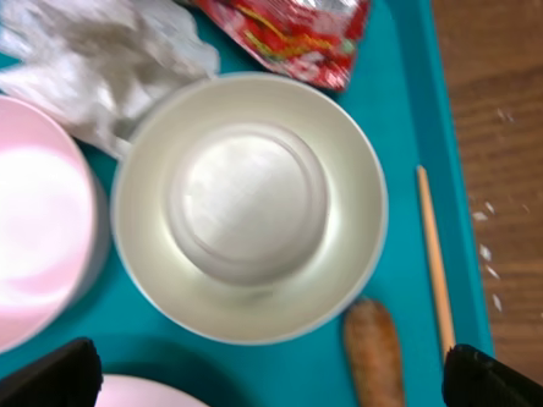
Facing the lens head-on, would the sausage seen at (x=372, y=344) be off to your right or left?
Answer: Left.
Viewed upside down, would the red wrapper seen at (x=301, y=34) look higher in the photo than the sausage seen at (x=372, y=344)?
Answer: No.
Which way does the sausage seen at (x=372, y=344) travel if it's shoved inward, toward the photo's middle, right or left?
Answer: Left.
